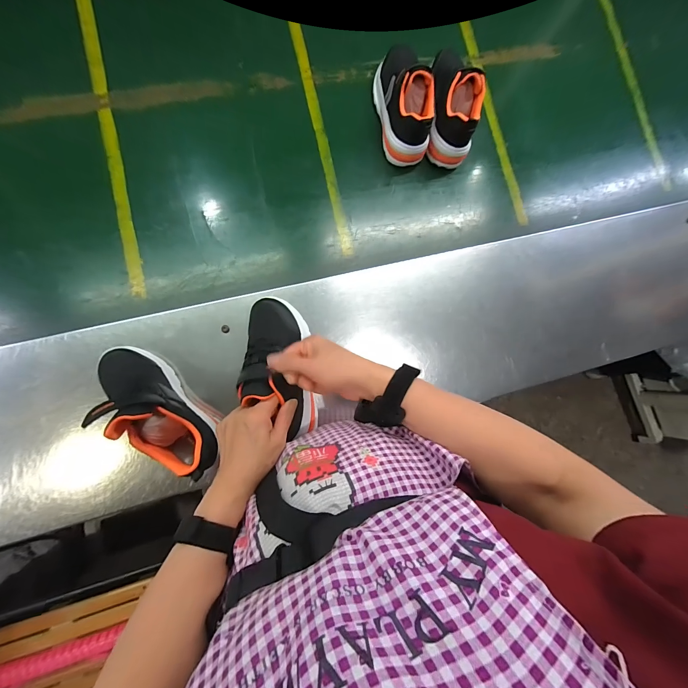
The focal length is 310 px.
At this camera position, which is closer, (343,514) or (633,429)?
(343,514)

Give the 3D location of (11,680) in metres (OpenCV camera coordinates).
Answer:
(-0.614, 0.623, 0.570)

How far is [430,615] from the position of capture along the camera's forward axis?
15.4cm

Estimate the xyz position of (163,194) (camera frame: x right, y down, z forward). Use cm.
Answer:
(-30.5, -25.2, 52.1)

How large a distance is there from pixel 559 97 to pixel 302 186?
602 millimetres

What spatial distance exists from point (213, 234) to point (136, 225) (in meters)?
0.12

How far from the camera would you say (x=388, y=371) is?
326mm

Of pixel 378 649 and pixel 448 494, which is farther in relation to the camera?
pixel 448 494

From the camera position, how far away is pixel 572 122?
640mm

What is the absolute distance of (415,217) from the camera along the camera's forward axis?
56.0cm

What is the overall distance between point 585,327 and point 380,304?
0.38 metres

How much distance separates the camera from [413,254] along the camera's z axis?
0.56 metres

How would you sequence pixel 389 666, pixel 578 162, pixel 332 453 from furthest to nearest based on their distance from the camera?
pixel 578 162 > pixel 332 453 > pixel 389 666

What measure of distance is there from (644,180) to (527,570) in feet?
2.63

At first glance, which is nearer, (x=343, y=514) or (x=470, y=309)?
(x=343, y=514)

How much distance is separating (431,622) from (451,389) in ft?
1.36

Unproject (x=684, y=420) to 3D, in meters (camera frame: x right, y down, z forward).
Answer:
(1.287, 0.290, 1.164)

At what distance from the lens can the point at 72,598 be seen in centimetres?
62.7

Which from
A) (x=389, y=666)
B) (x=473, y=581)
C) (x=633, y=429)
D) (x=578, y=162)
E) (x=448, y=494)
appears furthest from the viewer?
(x=633, y=429)

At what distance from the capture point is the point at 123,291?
0.49 meters

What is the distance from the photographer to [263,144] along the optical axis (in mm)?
548

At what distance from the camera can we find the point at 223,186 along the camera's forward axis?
0.53 metres

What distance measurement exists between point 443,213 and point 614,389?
1339mm
